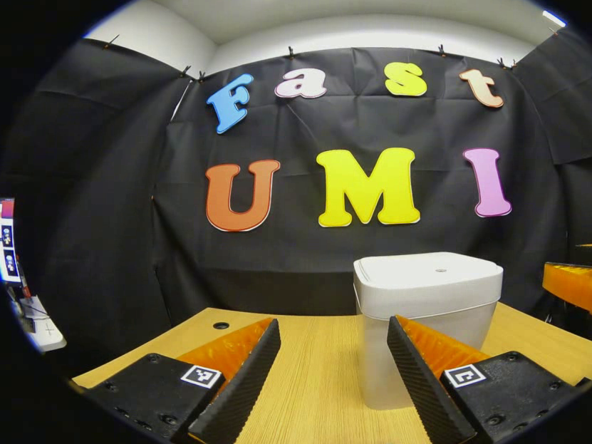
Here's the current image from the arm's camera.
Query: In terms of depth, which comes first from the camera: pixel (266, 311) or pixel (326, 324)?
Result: Pixel (326, 324) is closest.
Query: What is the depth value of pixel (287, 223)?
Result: Its depth is about 74.8 cm.
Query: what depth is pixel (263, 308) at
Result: Its depth is about 73.2 cm.
